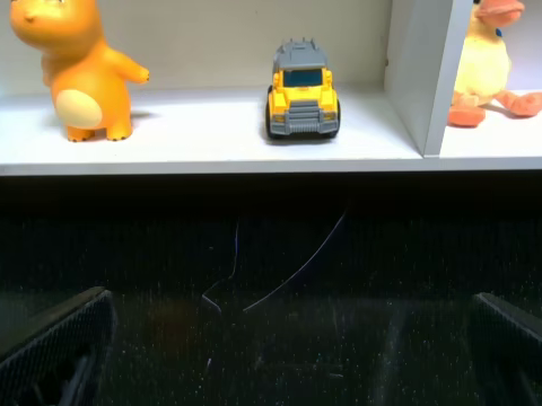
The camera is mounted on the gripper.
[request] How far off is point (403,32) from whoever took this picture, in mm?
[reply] Roughly 344 mm from the viewpoint.
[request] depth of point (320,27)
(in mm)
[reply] That's 425 mm.
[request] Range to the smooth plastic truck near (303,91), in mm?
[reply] About 294 mm.
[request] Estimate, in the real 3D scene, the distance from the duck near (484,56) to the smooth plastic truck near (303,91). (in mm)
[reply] Roughly 174 mm in a straight line.
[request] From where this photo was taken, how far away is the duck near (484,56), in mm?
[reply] Its depth is about 326 mm.
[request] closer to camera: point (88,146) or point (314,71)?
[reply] Point (314,71), it seems.
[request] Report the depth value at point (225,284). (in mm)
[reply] 307 mm, roughly.
